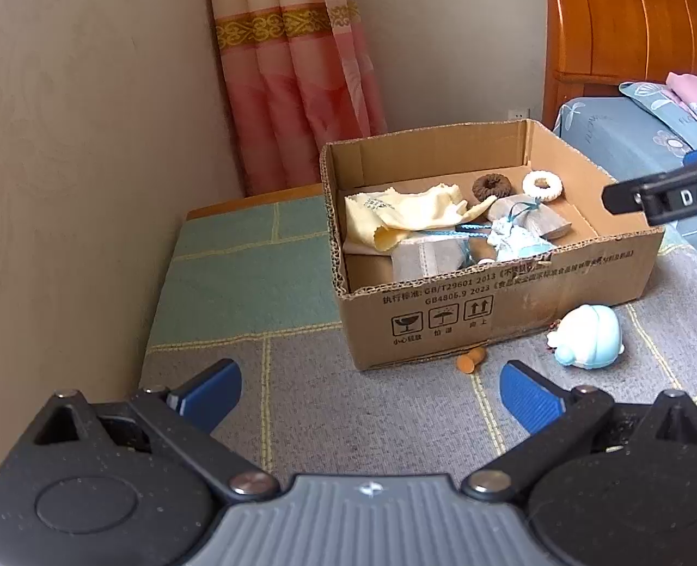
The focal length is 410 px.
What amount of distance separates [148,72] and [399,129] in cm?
99.0

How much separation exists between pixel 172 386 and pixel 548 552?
0.314 meters

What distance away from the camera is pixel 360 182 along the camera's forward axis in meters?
0.465

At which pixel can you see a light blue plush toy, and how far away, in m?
(588, 336), 0.241 m

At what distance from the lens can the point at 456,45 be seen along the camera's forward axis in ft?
3.603

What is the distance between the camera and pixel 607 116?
91.1cm

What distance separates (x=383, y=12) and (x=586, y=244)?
1108 mm

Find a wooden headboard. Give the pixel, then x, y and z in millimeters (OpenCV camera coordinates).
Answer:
[648, 11], at (995, -906, 841)

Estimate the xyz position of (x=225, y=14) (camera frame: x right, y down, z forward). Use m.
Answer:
(-0.256, -0.533, 0.658)

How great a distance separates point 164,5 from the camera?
0.444 m

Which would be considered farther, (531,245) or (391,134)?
(391,134)

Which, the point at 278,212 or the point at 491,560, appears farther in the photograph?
the point at 278,212

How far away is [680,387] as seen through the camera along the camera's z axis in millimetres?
227

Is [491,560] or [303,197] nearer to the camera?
[491,560]

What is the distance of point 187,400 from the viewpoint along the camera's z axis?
10.2 centimetres

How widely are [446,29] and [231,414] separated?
1247mm

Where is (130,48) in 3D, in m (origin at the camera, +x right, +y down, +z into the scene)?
(-0.255, -0.264, 0.358)

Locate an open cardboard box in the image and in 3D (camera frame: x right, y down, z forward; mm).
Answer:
(512,305), at (113, 16, 266)

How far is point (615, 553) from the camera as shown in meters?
0.037

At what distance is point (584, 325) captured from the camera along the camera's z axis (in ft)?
0.807
